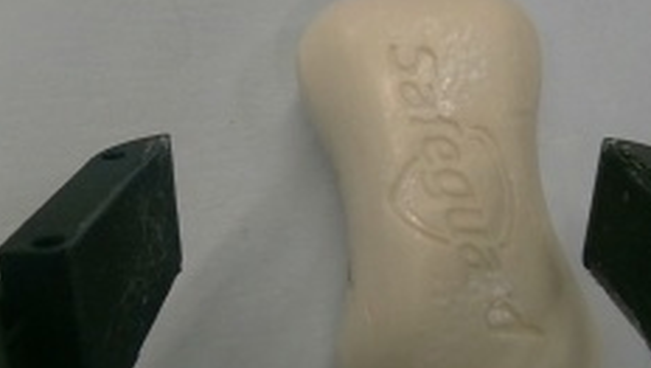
Could you check which is nearer to the camera, the spot at pixel [357, 223] or the spot at pixel [15, 71]?
a: the spot at pixel [357, 223] b: the spot at pixel [15, 71]
Answer: a
Give the depth of the spot at pixel [354, 169] relative to the camera.
a: 5.9 cm b: 11.9 cm c: 23.7 cm d: 3.0 cm
Answer: b
If I'm looking through this camera, how far away is the spot at pixel [256, 301]?
a: 13.7 cm b: 26.2 cm
Answer: a
From where this photo was taken, how far away is the spot at pixel [573, 23]?
a: 15.2 cm b: 24.1 cm c: 9.6 cm d: 38.2 cm
Answer: a
What's the camera's distance to the spot at pixel [231, 119]?
a: 14.5 cm b: 25.8 cm
Answer: a
From the camera, how far is the spot at pixel [318, 338]?
a: 8.1 cm b: 13.6 cm c: 4.8 cm d: 22.8 cm
Answer: b
